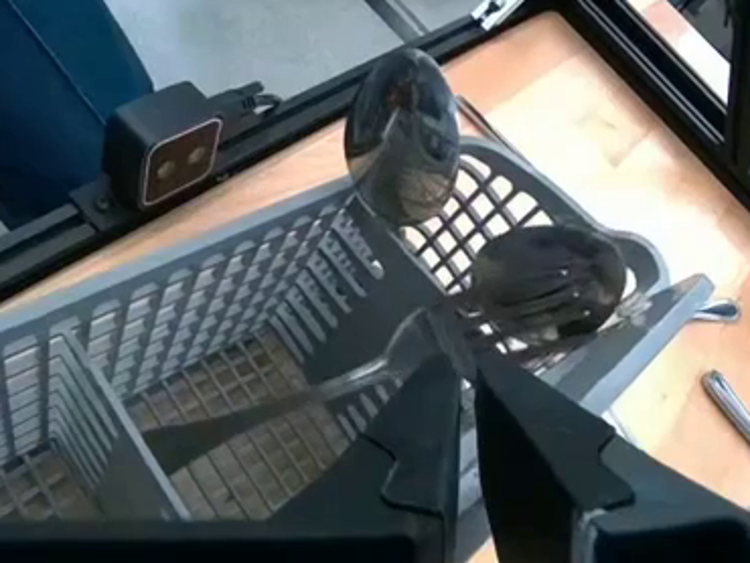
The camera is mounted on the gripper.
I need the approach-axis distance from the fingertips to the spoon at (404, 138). Approx. 10.2 cm.
